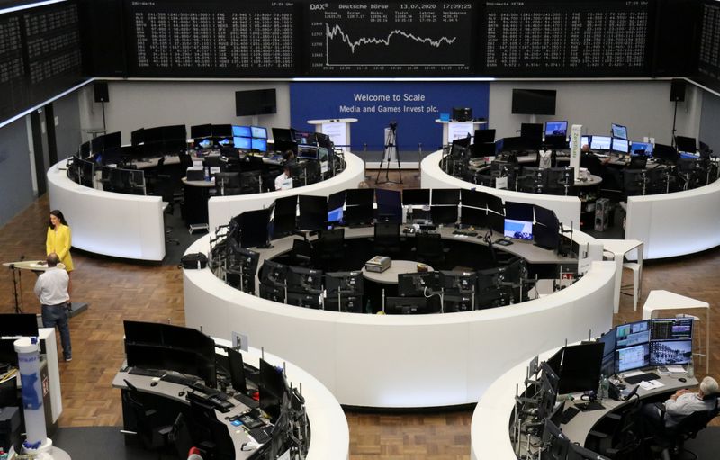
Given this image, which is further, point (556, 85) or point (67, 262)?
point (556, 85)

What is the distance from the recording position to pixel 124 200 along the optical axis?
14.0 metres

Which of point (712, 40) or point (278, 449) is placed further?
point (712, 40)

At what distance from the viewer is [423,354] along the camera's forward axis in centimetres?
930

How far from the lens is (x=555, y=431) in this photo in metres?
6.80

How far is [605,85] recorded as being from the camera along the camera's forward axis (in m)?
20.1

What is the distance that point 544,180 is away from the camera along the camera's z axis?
15.0 metres

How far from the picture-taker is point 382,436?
30.0 feet

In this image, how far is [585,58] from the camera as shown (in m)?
19.6

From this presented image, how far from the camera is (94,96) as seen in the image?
1998cm

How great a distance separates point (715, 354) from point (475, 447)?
5053 millimetres

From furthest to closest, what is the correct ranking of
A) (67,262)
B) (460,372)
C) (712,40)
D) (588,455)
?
(712,40), (67,262), (460,372), (588,455)

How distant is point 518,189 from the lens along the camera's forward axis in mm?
15195

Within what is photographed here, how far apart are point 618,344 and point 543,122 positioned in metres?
12.3

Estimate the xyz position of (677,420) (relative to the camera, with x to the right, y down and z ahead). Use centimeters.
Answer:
(273, 164, 827)

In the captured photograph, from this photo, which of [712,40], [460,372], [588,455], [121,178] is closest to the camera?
[588,455]

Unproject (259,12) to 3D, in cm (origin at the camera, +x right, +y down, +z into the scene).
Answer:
(-203, -441, 1942)

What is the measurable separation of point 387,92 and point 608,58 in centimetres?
457

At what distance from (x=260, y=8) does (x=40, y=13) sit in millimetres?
4444

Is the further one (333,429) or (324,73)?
(324,73)

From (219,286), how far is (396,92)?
10701 mm

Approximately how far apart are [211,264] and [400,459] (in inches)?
138

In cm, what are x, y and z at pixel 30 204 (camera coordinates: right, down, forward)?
(-601, -46, 1747)
